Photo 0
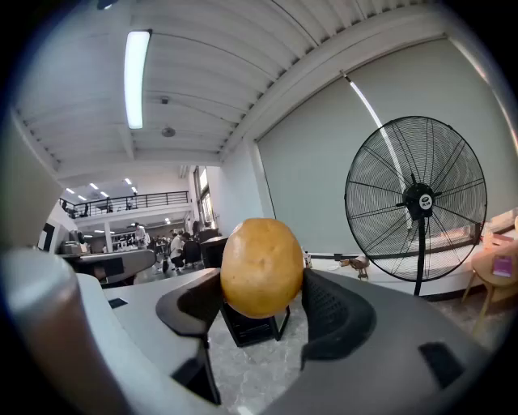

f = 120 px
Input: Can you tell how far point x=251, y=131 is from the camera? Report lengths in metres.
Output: 2.16
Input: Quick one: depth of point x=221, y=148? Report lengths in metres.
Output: 2.90
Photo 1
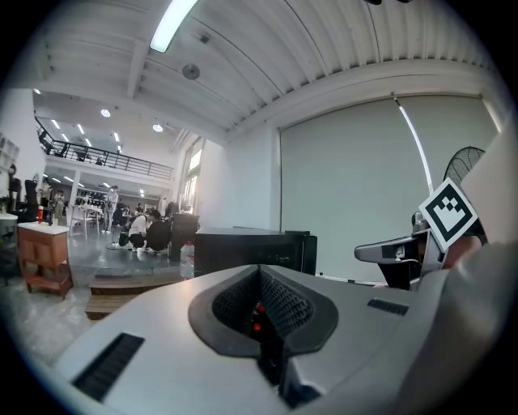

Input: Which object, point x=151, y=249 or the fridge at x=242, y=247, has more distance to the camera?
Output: point x=151, y=249
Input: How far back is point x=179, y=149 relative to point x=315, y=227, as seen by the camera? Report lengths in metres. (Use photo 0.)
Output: 0.73
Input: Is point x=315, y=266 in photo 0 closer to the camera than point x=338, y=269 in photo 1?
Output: no
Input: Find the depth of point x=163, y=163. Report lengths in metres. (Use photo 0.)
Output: 2.22
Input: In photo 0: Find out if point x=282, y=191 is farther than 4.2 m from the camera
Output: no
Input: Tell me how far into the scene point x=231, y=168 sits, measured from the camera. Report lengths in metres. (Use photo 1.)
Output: 2.37
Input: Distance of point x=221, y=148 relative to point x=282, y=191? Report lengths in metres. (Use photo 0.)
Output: 2.06
